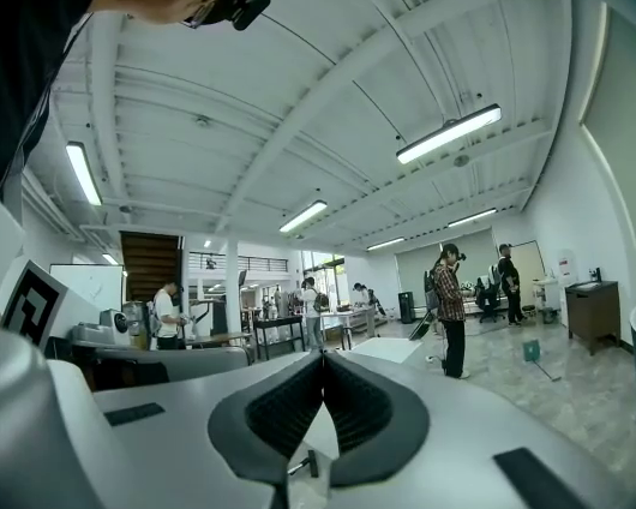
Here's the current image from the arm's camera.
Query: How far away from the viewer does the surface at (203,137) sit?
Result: 1.64 m.
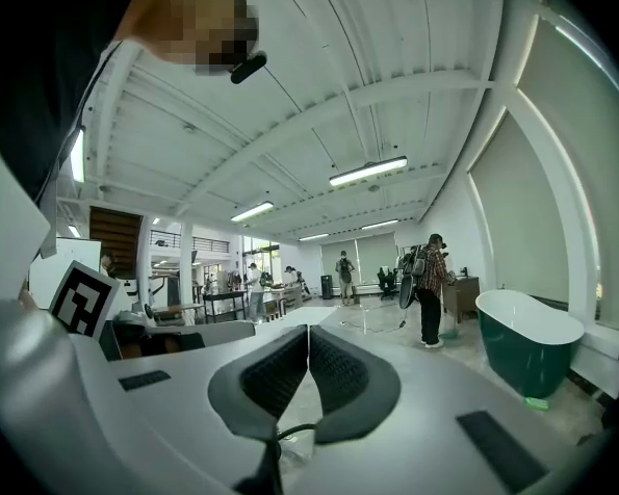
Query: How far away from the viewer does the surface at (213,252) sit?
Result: 4.41 m.
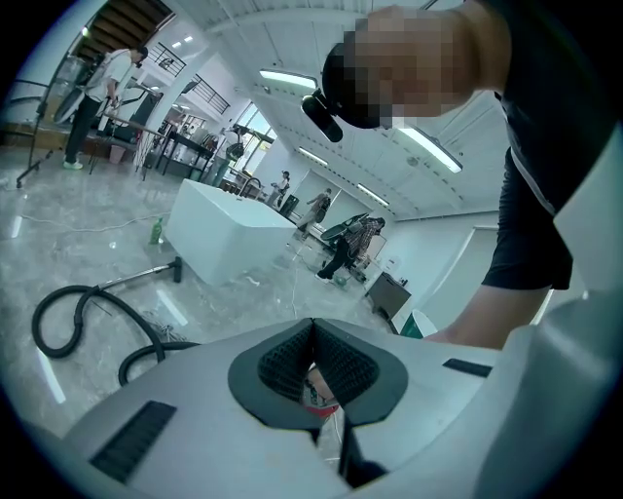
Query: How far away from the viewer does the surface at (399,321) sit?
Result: 2.49 m.
